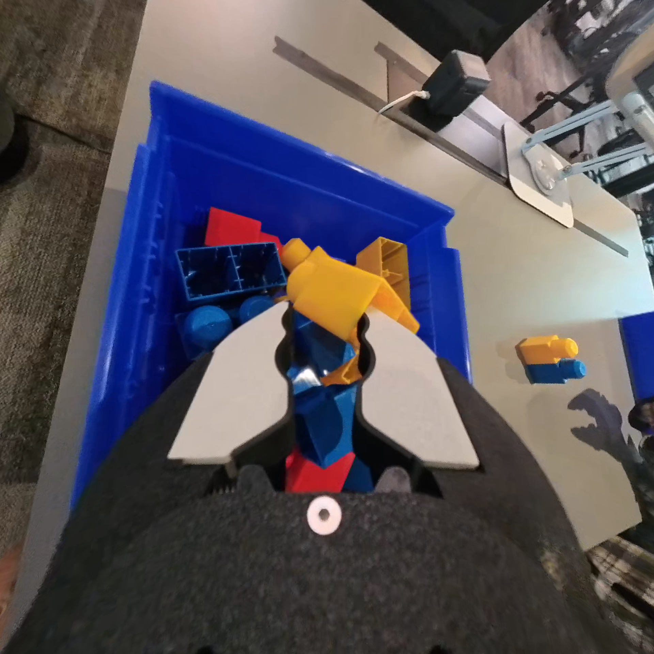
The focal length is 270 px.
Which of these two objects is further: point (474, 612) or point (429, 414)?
point (429, 414)

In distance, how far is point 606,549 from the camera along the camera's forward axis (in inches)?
18.12

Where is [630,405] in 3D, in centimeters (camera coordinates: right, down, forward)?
(62.3, 16.2, 56.4)

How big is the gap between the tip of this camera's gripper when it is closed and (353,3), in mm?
490

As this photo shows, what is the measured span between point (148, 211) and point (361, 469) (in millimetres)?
212

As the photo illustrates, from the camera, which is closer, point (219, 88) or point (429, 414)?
point (429, 414)

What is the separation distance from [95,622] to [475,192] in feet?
1.780

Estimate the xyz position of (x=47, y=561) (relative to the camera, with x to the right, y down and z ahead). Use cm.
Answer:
(-15.8, 13.2, 15.5)

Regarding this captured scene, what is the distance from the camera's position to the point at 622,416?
54.1 centimetres

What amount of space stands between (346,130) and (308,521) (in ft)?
1.274

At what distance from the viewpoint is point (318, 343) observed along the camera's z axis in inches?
6.20

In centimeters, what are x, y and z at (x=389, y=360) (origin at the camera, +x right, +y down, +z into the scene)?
(2.1, 1.1, 9.2)

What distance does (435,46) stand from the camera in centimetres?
103.4

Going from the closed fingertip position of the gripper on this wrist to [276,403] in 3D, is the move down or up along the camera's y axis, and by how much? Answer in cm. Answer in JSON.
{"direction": "down", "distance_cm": 3.1}

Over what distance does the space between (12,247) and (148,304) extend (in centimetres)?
97.5

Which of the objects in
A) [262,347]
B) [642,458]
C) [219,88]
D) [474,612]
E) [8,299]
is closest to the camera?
[474,612]

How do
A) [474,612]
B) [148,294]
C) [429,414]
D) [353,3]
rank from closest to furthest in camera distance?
[474,612]
[429,414]
[148,294]
[353,3]

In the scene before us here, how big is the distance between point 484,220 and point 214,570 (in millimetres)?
515

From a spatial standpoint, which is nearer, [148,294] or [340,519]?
[340,519]

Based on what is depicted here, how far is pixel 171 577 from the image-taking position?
42 millimetres

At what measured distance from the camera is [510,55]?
97.54 inches

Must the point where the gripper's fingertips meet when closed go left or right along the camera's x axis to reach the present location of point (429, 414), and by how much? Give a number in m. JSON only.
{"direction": "right", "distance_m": 0.028}

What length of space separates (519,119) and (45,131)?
3135 mm

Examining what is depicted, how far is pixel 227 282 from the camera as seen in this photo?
19.4cm

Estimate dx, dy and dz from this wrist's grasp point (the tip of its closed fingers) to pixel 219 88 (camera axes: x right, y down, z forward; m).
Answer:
(-0.101, -0.215, 0.115)

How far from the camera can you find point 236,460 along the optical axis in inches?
2.47

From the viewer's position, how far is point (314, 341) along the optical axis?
0.156m
